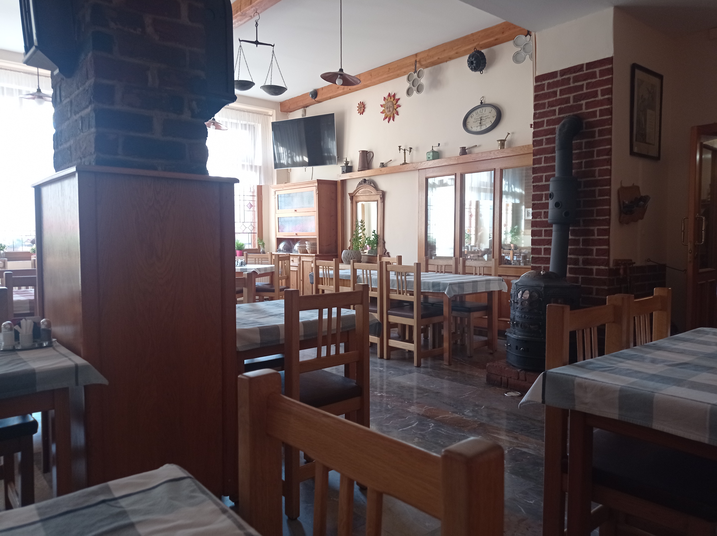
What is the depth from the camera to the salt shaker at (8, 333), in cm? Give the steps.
Edge pixels: (8, 321), (8, 349)
True span parallel to the image plane ≈ 9.9 cm
Apparent span = 349 - 321 = 28 px
Focal length ≈ 580 px
Depth = focal length * true span / apparent span = 580 * 9.9 / 28 = 205.1 cm
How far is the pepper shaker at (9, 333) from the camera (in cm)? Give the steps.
Edge pixels: (8, 321), (8, 349)
True span parallel to the image plane ≈ 9.9 cm
Apparent span = 349 - 321 = 28 px
Depth = focal length * true span / apparent span = 580 * 9.9 / 28 = 205.1 cm
